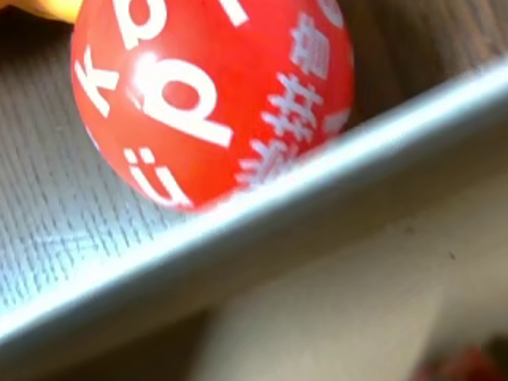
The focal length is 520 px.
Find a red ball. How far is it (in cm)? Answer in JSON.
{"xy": [211, 59], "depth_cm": 9.2}
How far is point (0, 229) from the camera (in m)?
0.17
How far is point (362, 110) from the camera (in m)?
0.15
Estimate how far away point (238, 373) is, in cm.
15.4
